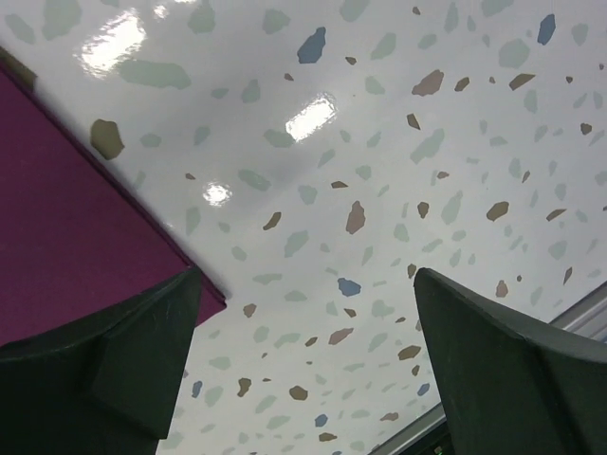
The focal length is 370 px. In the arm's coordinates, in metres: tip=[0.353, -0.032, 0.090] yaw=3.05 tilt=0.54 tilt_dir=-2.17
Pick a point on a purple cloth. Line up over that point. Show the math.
Purple cloth: pixel (81, 246)
Going straight down, the gripper lands at: (271, 211)
Gap right in the image ~ -0.103 m
Gap up in the image ~ -0.007 m
Image right, in the arm's axes = (cos(yaw), sin(yaw)) = (cos(3.05), sin(3.05)) = (-0.996, 0.091)
Image up, in the arm's axes = (-sin(yaw), cos(yaw)) = (-0.091, -0.996)
Move = gap right * image right + gap up * image up = -0.103 * (-0.996, 0.091) + (-0.007) * (-0.091, -0.996) = (0.103, -0.002) m
Goal = tip + move = (0.353, -0.032) + (0.103, -0.002) = (0.456, -0.034) m
Length of the move = sqrt(0.103**2 + (-0.002)**2) = 0.103 m
Lined up already (within 0.02 m)? 0.103 >= 0.02, so no
